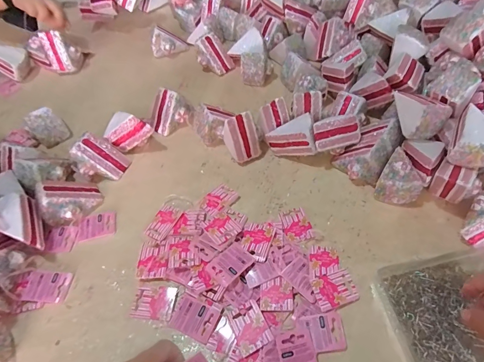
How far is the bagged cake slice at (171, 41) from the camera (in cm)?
77.0
